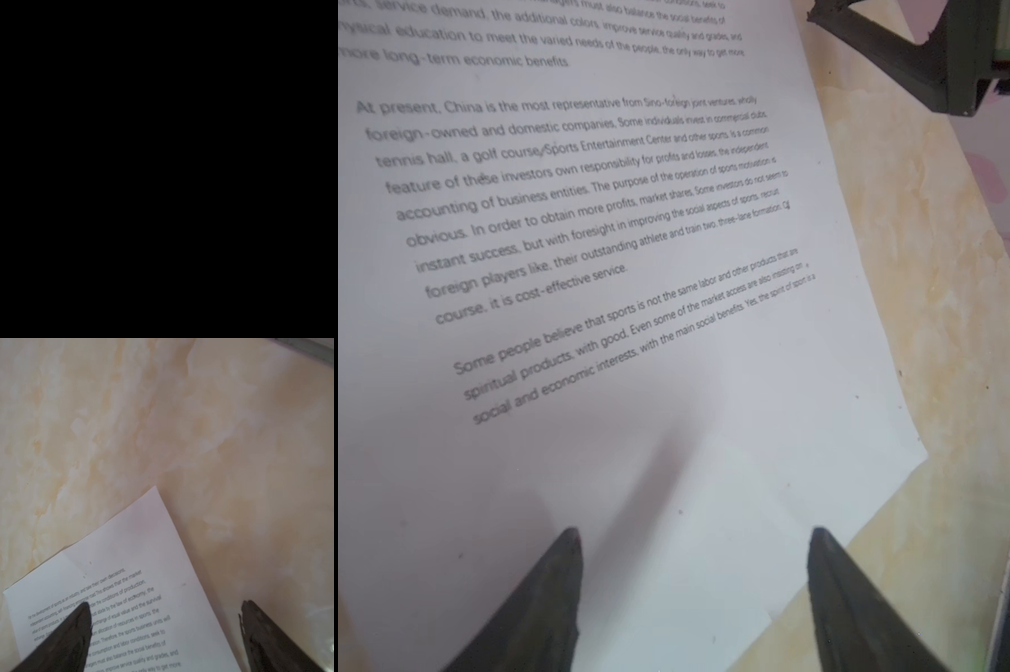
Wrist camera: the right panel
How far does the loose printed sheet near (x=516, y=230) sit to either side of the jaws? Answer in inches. left: 1.9 in
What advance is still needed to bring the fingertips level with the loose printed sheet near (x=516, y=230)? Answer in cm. around 4.5 cm
